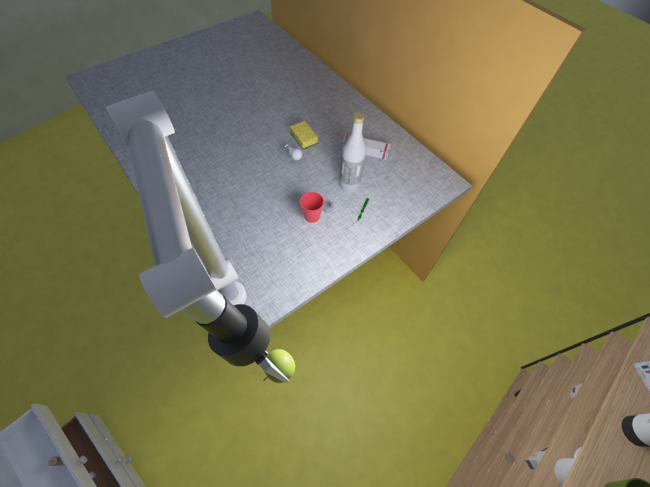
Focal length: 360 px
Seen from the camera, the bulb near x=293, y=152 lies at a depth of 130 centimeters.
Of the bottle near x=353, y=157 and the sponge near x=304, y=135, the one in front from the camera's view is the bottle.
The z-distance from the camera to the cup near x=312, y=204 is 119 centimeters.
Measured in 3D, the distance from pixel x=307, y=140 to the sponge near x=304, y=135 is 3 centimeters.
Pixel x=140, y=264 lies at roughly 211 centimeters from the camera.
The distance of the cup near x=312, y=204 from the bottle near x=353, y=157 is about 21 centimeters.
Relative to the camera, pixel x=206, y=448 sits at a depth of 165 centimeters.
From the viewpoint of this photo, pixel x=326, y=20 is 160 centimeters away.
